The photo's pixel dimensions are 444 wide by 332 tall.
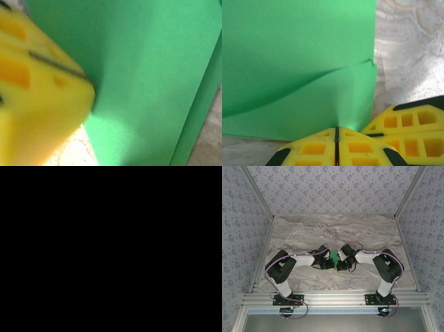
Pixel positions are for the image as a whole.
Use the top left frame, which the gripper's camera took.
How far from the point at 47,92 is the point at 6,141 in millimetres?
15

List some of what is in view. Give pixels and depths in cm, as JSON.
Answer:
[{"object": "folded paper", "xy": [155, 37], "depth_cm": 6.9}]

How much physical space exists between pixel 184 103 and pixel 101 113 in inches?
1.15

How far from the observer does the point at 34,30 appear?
0.295ft

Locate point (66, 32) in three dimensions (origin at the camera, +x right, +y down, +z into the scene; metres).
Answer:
(-0.014, -0.016, 0.088)

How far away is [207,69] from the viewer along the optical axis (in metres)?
0.065

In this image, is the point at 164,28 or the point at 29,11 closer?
the point at 164,28

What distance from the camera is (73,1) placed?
0.082 metres

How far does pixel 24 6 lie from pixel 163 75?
0.193 ft

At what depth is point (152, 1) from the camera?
67 mm

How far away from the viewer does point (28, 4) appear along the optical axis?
0.315ft

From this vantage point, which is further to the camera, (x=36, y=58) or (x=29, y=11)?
(x=29, y=11)

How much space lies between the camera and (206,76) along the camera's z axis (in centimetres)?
6.6

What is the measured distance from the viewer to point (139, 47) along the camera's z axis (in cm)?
7.3

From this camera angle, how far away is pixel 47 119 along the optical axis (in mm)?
68

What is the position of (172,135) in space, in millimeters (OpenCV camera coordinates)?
(17, 14, 76)

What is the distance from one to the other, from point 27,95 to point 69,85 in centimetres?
1.6
